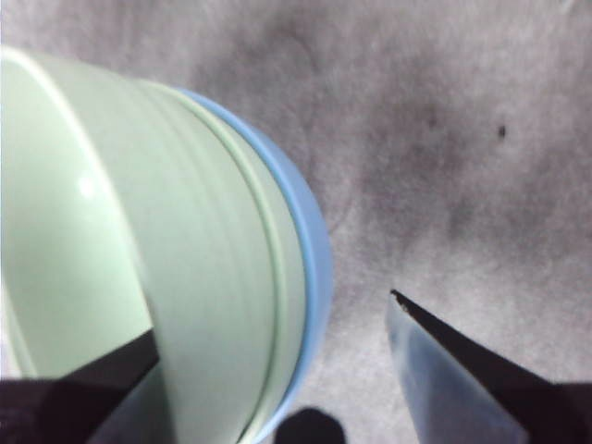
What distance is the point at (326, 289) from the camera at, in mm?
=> 155
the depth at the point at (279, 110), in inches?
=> 7.3
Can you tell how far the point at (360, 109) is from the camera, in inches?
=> 6.6
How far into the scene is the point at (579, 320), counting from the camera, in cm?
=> 13.8
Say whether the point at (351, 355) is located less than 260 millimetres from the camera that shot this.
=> Yep.
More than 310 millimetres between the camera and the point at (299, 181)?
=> Nope.
